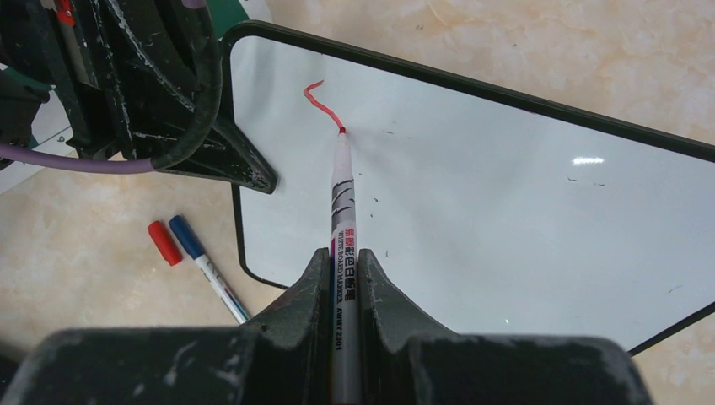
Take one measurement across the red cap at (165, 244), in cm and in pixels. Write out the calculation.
True span ~ 4.1 cm
Edges: (152, 222), (176, 263)
Span in pixels = sqrt((176 - 152)**2 + (263 - 222)**2) = 48 px
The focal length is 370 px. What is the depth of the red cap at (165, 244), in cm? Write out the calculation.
Depth = focal length * true span / span in pixels = 370 * 4.1 / 48 = 31.6 cm
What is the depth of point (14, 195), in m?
0.327
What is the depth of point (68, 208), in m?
0.328
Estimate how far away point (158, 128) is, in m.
0.195
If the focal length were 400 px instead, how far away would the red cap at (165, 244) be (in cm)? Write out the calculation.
Depth = focal length * true span / span in pixels = 400 * 4.1 / 48 = 34.2 cm
